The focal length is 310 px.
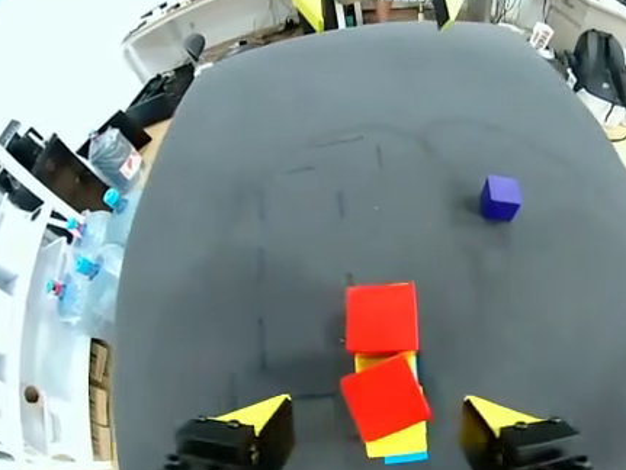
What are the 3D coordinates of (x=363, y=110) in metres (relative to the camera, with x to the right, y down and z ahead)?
(0.058, -0.163, 0.371)

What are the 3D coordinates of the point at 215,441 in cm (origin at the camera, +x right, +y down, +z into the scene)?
(-3.0, 5.4, 6.7)

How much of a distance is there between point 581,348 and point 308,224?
0.938 ft

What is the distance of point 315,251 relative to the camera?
0.287 metres

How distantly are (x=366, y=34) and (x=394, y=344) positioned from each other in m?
0.584

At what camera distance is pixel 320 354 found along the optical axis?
239mm

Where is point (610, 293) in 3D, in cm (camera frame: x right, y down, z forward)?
(28.1, 4.3, 18.5)

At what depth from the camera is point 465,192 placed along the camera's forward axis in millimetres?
278

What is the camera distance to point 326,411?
0.215 metres

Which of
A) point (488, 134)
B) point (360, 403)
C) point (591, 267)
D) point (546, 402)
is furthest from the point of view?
point (488, 134)

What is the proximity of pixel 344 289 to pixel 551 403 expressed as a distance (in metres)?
0.208

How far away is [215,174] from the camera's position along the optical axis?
38.1cm

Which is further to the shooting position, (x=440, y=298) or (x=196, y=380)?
(x=196, y=380)

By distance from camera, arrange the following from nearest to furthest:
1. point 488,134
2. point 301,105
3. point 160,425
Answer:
point 160,425 → point 488,134 → point 301,105

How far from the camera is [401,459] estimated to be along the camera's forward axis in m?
0.163

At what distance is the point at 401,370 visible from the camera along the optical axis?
11.2cm

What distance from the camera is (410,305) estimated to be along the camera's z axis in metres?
0.125

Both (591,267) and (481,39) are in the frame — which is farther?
(481,39)

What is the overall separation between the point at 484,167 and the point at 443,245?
4.40 inches

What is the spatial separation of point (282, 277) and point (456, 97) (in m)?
0.320

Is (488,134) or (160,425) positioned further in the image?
(488,134)

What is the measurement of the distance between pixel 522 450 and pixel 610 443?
0.799 feet

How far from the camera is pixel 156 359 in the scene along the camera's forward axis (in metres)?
0.280
